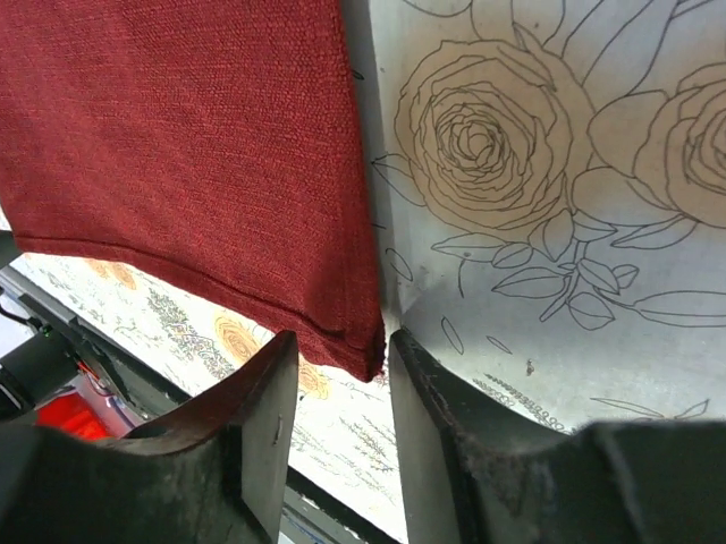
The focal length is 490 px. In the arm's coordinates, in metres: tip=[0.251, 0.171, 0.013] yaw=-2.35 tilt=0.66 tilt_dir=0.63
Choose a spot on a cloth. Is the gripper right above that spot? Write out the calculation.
Cloth: pixel (159, 112)
Spot straight below the gripper: (351, 329)
Error right in the image: about -0.076 m
Error up in the image: about 0.049 m
Image right, in the arm's axes = (cos(yaw), sin(yaw)) = (cos(-2.35), sin(-2.35)) = (-0.703, -0.711)
Image up, in the arm's axes = (-sin(yaw), cos(yaw)) = (0.711, -0.703)
Move = error right * image right + error up * image up = -0.076 * (-0.703, -0.711) + 0.049 * (0.711, -0.703) = (0.088, 0.020) m
Goal = tip + move = (0.251, 0.171) + (0.088, 0.020) = (0.339, 0.191) m
Distance to move = sqrt(0.088^2 + 0.020^2) = 0.090 m
Lined up (within 0.02 m)? 0.090 >= 0.02, so no
